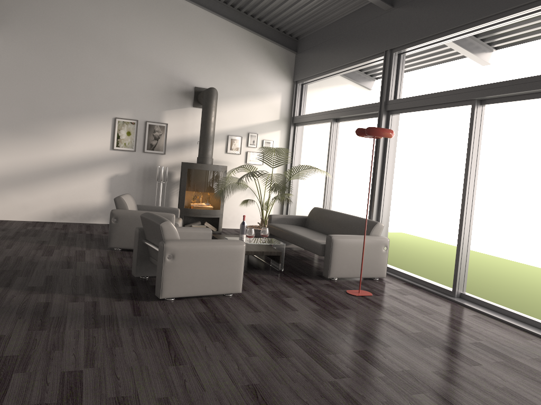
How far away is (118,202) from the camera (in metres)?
6.28

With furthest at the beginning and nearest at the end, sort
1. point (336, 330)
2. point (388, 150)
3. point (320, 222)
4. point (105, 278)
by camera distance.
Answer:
point (320, 222) → point (388, 150) → point (105, 278) → point (336, 330)

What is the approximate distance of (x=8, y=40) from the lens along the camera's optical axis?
770 centimetres

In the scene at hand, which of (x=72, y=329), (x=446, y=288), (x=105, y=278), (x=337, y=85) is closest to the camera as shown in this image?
(x=72, y=329)

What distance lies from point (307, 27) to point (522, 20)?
3.74 metres

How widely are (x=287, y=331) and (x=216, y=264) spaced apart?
103 cm

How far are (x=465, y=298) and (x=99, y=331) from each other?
3.83 meters

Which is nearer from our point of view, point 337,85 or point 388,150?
point 388,150

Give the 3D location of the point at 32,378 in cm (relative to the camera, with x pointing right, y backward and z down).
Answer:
(-131, -258, 107)

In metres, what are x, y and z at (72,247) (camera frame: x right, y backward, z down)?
(-2.59, -6.13, 0.83)

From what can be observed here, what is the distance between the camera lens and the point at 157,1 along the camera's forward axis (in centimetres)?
851

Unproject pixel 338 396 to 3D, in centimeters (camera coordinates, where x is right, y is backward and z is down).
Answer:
(39, -268, 122)

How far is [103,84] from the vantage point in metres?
8.27

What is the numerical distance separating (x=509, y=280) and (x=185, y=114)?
19.9 ft

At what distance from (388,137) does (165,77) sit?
16.8 ft

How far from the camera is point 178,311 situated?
3.92 metres

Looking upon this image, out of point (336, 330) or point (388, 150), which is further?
point (388, 150)

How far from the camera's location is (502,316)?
4.60 m

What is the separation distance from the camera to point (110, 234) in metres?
6.15

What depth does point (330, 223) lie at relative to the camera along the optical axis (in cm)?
680

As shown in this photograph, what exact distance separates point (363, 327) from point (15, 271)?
3.45m

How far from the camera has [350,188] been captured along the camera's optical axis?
10236mm

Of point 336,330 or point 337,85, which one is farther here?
point 337,85
